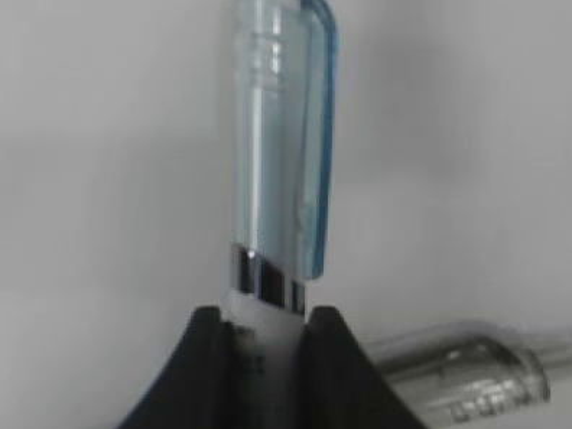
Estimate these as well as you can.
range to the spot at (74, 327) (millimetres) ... 146
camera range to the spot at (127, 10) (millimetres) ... 127
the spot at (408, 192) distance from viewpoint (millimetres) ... 141
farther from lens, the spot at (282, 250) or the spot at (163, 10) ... spot at (163, 10)
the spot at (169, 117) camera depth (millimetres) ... 134
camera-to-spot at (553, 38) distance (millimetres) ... 133
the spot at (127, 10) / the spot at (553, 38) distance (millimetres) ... 79
